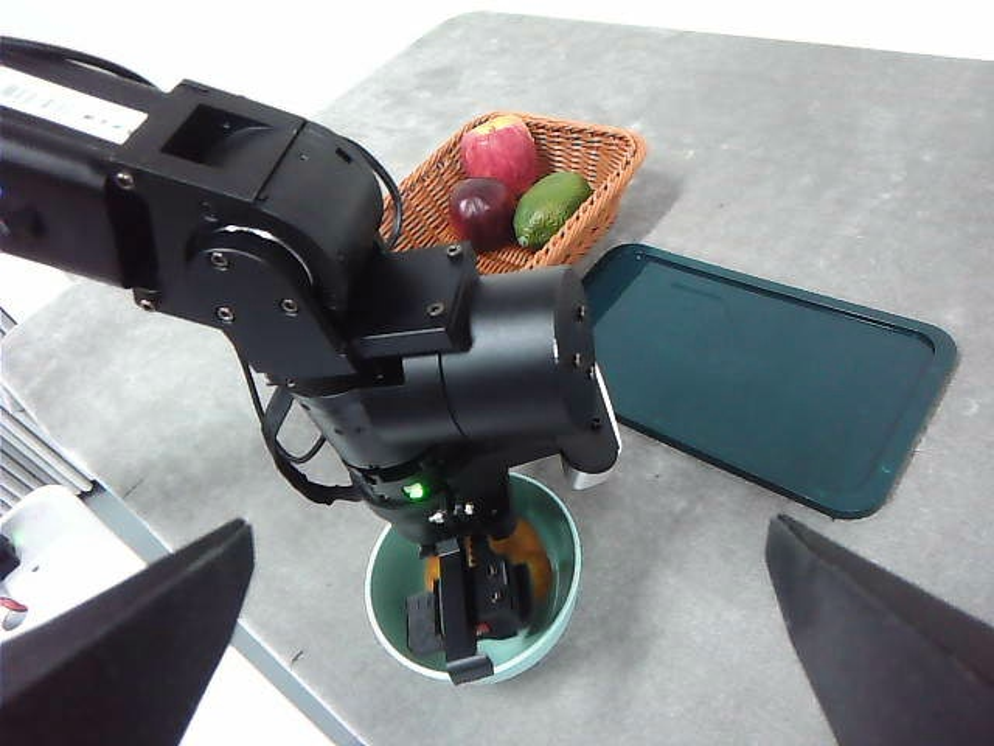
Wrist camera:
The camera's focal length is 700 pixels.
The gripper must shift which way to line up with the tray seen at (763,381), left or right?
right
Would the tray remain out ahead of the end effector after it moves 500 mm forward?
no
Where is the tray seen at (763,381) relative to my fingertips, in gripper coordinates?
right 172 mm / down 107 mm / forward 338 mm
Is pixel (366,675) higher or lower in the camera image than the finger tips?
lower
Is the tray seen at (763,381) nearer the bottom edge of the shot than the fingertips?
no
